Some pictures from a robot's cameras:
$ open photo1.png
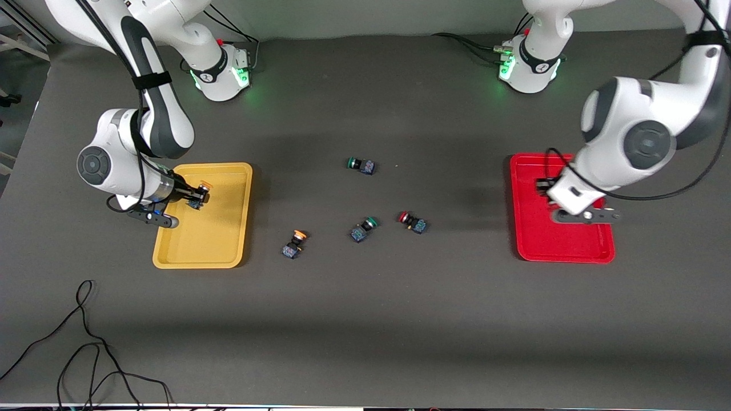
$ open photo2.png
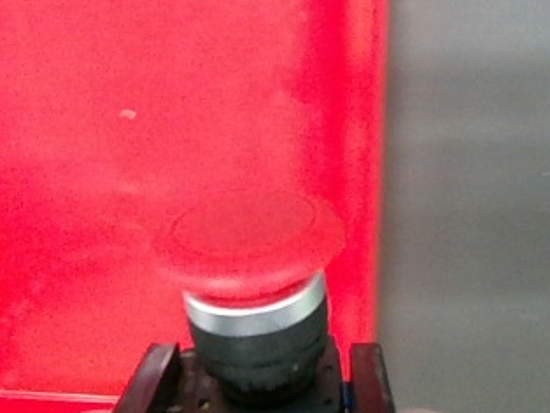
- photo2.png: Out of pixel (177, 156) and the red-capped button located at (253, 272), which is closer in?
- The red-capped button located at (253, 272)
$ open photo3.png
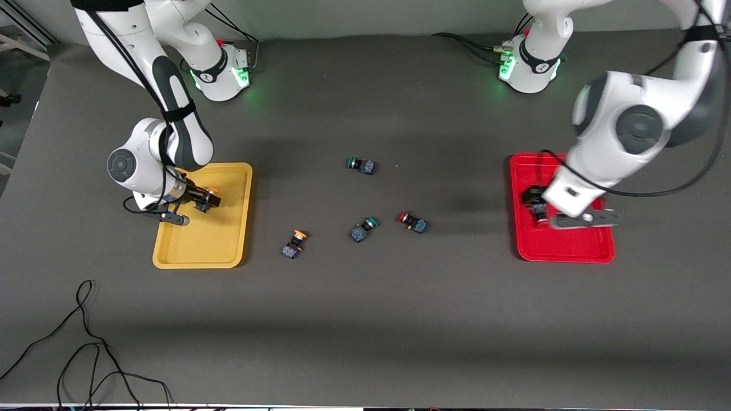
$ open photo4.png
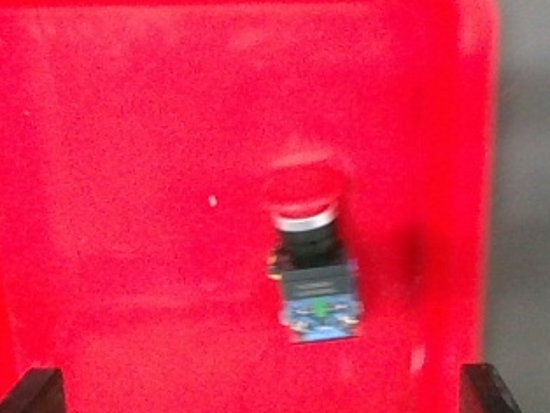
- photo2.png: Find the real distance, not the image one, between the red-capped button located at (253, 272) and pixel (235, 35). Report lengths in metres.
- 0.219 m
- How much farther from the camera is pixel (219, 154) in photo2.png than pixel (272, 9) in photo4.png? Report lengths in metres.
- 0.059 m
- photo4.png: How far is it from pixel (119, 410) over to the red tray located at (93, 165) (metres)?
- 0.142 m
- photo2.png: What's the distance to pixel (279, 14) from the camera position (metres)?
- 0.324 m
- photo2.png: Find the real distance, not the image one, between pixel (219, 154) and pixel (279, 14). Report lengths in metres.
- 0.080 m
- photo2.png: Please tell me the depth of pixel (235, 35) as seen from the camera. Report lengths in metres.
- 0.331 m
